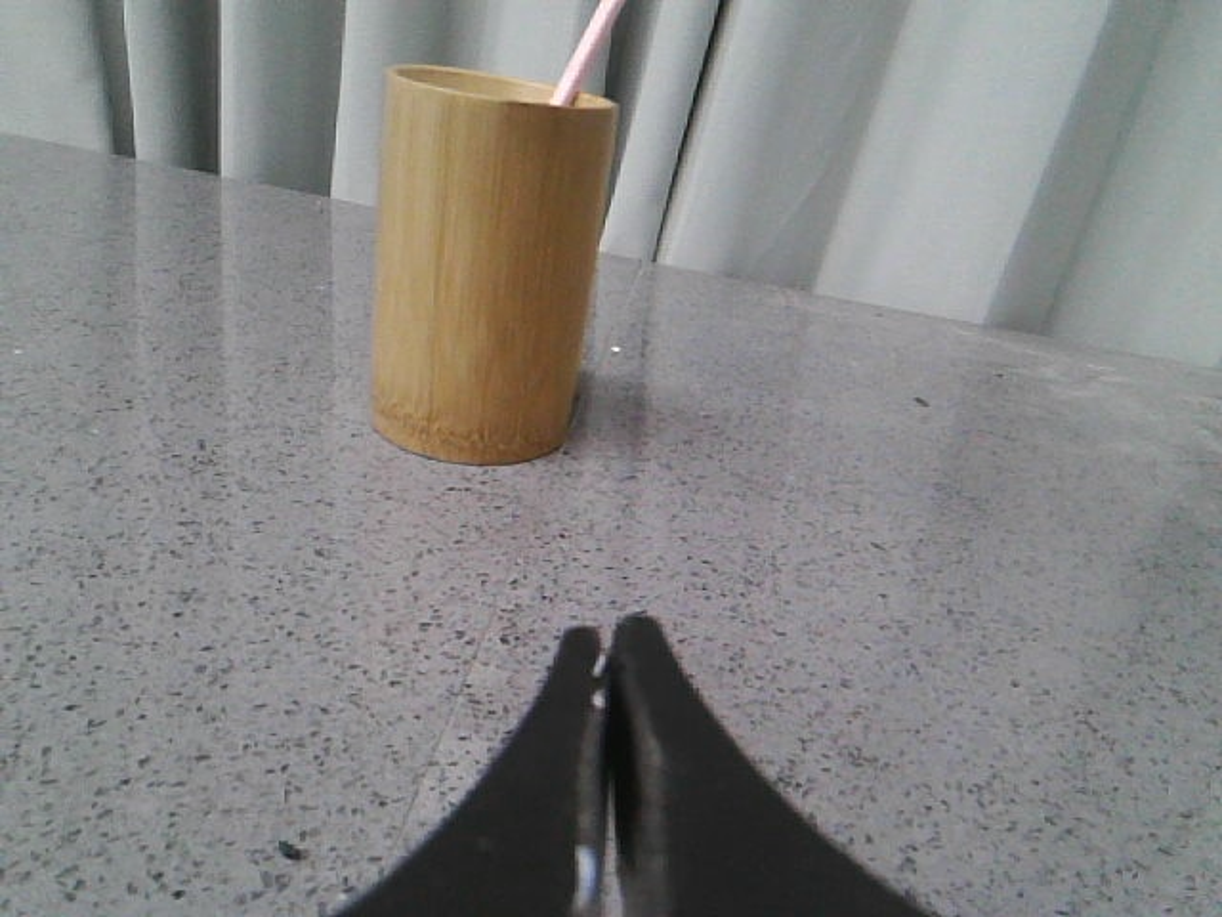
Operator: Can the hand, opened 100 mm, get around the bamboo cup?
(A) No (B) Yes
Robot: B
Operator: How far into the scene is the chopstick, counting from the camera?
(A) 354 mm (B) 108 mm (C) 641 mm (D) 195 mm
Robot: A
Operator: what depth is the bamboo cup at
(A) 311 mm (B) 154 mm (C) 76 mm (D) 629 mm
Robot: A
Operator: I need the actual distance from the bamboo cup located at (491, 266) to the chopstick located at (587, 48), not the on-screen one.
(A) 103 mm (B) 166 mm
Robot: A
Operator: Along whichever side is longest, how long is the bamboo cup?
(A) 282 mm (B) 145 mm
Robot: B
